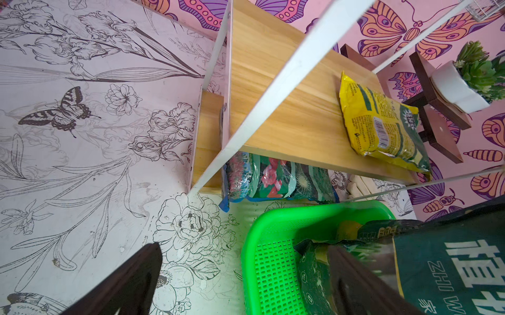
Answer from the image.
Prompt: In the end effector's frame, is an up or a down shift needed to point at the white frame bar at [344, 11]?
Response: You'd move up.

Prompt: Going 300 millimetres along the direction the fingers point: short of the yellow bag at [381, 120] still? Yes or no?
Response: No.

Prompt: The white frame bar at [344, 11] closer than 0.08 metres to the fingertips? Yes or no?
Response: No.

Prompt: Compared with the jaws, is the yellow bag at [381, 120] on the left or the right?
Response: Going by the photo, right.

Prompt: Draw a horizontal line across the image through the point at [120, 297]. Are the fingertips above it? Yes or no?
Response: Yes.

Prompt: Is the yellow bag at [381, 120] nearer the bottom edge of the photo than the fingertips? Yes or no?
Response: No.

